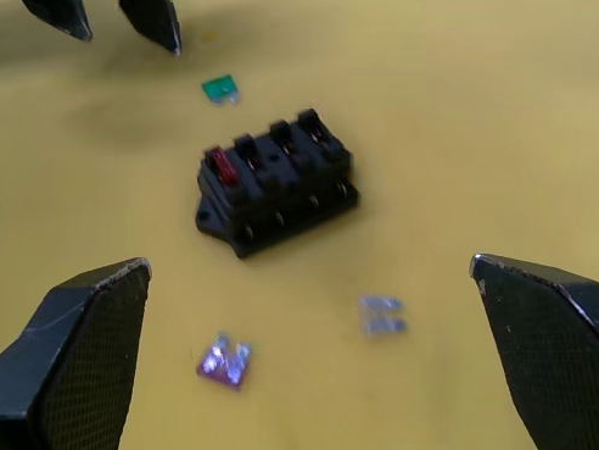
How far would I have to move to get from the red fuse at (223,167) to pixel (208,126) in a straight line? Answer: about 6.8 centimeters
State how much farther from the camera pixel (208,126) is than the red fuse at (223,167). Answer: about 5.9 centimeters
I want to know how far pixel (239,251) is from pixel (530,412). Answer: about 14.2 centimeters
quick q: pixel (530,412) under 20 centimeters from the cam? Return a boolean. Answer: true
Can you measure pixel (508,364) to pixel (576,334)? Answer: about 2.5 centimeters
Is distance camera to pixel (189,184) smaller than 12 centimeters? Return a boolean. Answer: false
